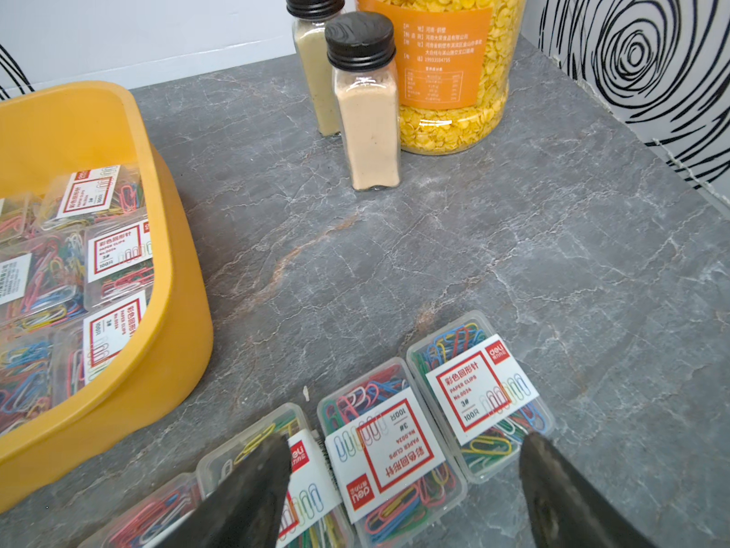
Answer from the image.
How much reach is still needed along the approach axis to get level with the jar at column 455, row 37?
18.3 centimeters.

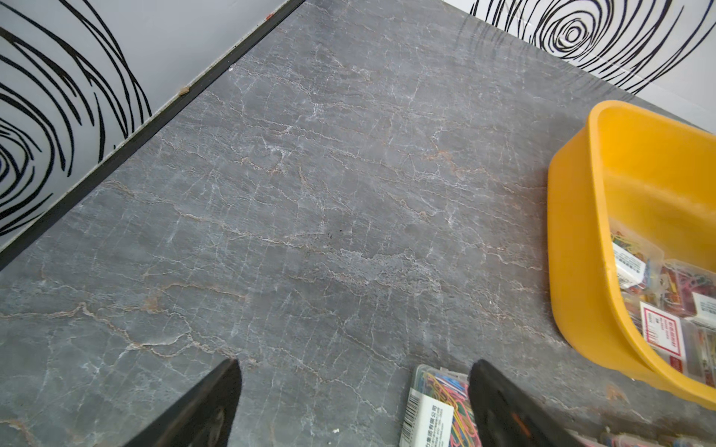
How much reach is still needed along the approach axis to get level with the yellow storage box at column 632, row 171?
22.3 centimeters.

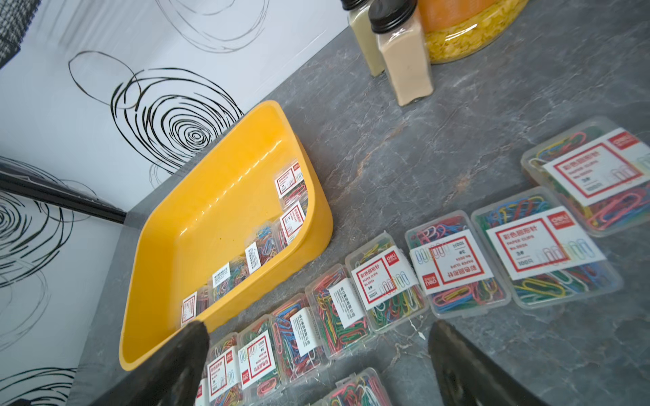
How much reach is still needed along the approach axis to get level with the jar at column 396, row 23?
19.1 centimeters.

